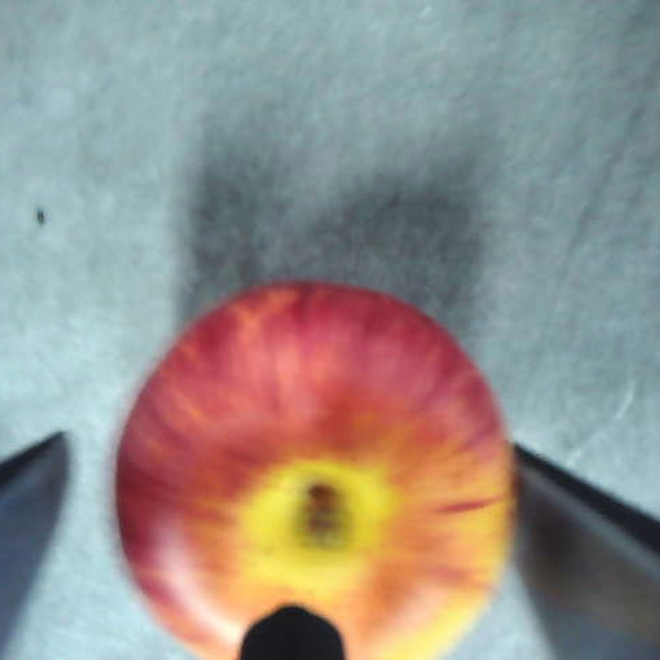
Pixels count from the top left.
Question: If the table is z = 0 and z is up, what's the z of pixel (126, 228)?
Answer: 0.0 centimetres

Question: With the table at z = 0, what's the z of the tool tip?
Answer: 2.8 centimetres

